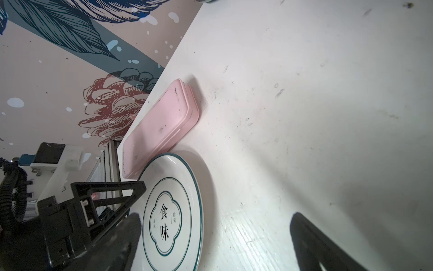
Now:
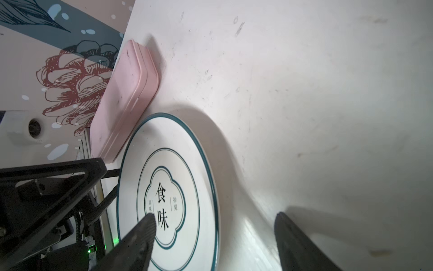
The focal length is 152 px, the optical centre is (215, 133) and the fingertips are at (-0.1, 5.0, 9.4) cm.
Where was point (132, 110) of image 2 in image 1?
[173, 137]
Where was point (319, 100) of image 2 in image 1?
[347, 163]
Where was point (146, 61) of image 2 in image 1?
[191, 99]
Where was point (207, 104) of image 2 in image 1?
[246, 146]
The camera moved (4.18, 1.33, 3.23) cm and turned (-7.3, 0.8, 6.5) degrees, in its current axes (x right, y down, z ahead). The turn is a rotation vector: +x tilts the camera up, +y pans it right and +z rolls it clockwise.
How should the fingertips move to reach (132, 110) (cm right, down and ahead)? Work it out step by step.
Match in image 1: (173, 137)
Lens distortion: small
With the camera's turn undone = (173, 137) rotated by (7.3, -0.8, -6.5) degrees = (170, 122)
Parallax in x = 170 - 132 = 38 px
Pixels from centre = 170 - 215 = -45 px
Depth = (focal length * move right - pixels from centre * move ahead) / parallax = (152 * 4.18 - (-45) * 3.23) / 38 = (635.36 - (-145.35)) / 38 = 780.71 / 38 = 20.5 cm
Right of the camera ≈ -11.2 cm
Down from the camera ≈ -2.9 cm
Offset = (right, down, depth) - fingertips = (-11.2, -2.9, 20.5) - (-0.1, 5.0, 9.4) = (-11.1, -7.9, 11.1) cm
Between the fingers? no
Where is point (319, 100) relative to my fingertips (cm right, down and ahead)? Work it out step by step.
Match in image 1: (347, 163)
Lens distortion: small, but non-square pixels can throw off triangulation
Depth by eye ≈ 8.9 cm
Right of the camera = (x - centre x) * depth / focal length = (319 - 215) * 8.9 / 152 = 6.1 cm
Down from the camera = (y - centre y) * depth / focal length = (100 - 133) * 8.9 / 152 = -1.9 cm
Offset = (right, down, depth) - fingertips = (6.1, -1.9, 8.9) - (-0.1, 5.0, 9.4) = (6.2, -6.9, -0.5) cm
Between the fingers? no
